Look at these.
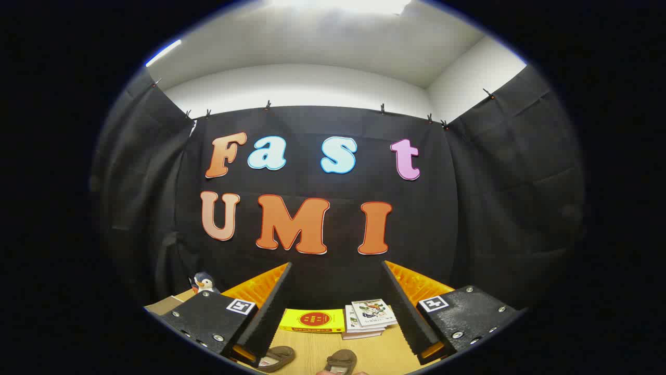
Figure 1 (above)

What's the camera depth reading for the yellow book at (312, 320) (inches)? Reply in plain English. The depth is 20.4 in.
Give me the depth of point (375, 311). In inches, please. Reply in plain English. That's 21.3 in.
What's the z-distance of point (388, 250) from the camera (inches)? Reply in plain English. Somewhere near 32.1 in.
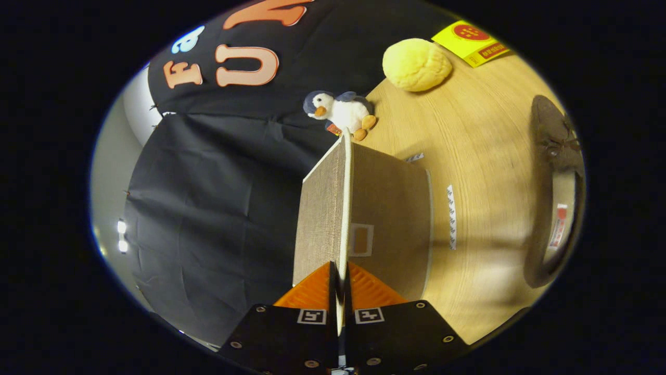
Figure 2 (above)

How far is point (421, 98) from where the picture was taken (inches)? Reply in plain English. Estimated at 11.8 in.
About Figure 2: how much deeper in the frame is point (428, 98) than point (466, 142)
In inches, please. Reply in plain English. 2.7 in.
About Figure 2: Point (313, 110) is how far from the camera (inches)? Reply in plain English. Point (313, 110) sits about 17.3 in away.
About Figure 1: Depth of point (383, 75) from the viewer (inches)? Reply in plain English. Close to 62.8 in.
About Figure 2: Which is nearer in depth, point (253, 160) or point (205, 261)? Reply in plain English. Point (205, 261) is nearer the lens.
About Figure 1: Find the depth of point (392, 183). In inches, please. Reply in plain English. 35.7 in, roughly.
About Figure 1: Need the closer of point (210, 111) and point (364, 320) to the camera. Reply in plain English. The nearer one is point (364, 320).
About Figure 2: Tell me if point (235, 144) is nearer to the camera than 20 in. No.
